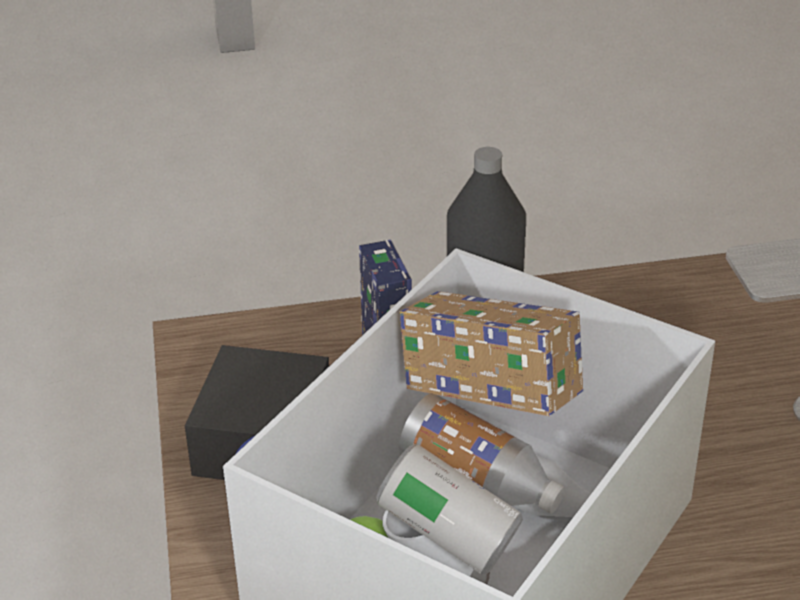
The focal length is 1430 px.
Query: How much is the distance from the bottle at (481, 453) to the spot at (331, 447), in m?
Result: Roughly 0.16 metres
Query: Estimate the distance between the camera and the can at (449, 508). Measure in m.
Result: Roughly 1.27 metres
Query: Depth estimate for the bottle at (481, 453), please. Measure in m.
Result: Roughly 1.39 metres
Query: Next, the distance between the box at (493, 352) and the spot at (224, 318). Measure in m.
Result: Roughly 0.53 metres
Query: Which is the far one, the box at (493, 352) or the spot at (135, 371)?
Result: The spot at (135, 371)
Query: Say whether the spot at (82, 150) is located less than 1 metre from the camera that shot this.
Result: No
